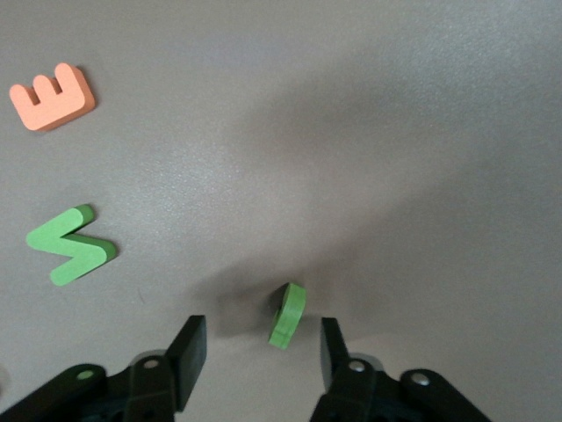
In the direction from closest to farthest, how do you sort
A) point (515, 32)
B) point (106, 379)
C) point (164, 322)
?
point (106, 379), point (515, 32), point (164, 322)

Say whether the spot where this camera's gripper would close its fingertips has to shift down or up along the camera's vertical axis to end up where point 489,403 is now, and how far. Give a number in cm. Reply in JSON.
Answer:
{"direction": "down", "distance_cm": 3.2}

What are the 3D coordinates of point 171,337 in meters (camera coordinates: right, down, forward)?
(-0.056, 0.062, 0.171)

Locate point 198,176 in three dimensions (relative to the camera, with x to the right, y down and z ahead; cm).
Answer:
(-3.9, -1.8, 15.6)

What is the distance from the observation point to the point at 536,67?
0.465 feet

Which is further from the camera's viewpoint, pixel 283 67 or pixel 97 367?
pixel 283 67

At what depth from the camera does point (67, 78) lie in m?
0.146

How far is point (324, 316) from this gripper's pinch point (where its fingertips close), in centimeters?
3.3

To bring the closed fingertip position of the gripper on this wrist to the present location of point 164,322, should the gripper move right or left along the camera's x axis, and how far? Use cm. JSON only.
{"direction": "left", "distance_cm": 4.9}

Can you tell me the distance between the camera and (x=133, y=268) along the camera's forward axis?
0.165 meters

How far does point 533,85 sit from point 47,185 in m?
0.223

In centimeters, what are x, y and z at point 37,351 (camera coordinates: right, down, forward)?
(-12.8, 7.1, 17.6)

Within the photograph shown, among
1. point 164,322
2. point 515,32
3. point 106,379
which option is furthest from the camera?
point 164,322

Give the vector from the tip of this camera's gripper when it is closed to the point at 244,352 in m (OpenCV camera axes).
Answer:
(-0.009, 0.006, 0.006)

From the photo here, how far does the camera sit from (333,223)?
15.7cm

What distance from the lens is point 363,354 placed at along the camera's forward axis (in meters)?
0.166

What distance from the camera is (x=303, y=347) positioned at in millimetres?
168

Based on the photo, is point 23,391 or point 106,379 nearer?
point 106,379

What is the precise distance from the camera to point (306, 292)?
160 mm

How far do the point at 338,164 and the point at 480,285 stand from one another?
0.288 ft

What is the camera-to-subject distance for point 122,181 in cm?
15.9

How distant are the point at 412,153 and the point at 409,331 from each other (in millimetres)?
85

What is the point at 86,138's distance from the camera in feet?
0.512

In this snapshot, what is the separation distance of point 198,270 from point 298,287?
4.9cm

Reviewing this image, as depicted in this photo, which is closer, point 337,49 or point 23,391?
point 337,49

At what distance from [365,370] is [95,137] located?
0.150 metres

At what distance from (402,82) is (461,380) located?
0.145 metres
